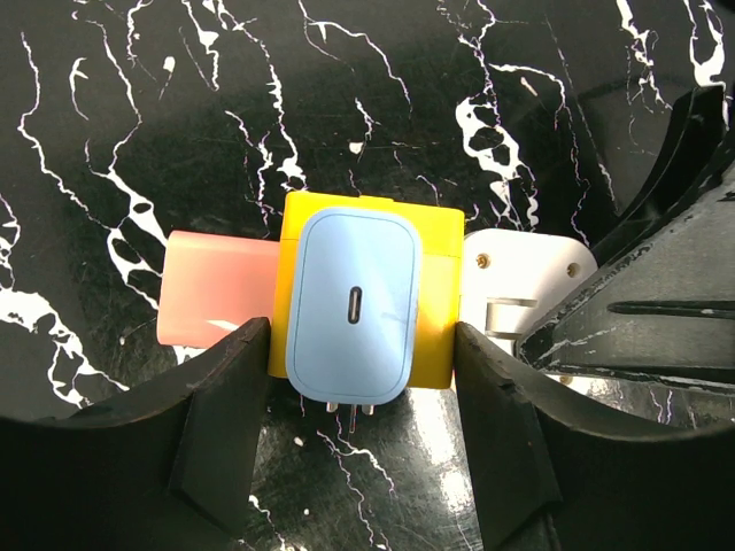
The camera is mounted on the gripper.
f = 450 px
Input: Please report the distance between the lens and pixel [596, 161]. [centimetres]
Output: 21.8 centimetres
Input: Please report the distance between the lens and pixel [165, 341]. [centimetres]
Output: 15.9 centimetres
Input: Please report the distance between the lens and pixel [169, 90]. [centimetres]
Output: 19.6 centimetres
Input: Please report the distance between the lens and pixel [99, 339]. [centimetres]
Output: 18.6 centimetres
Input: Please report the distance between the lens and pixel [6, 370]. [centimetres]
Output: 18.1 centimetres
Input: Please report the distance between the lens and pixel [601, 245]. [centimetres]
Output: 17.9 centimetres
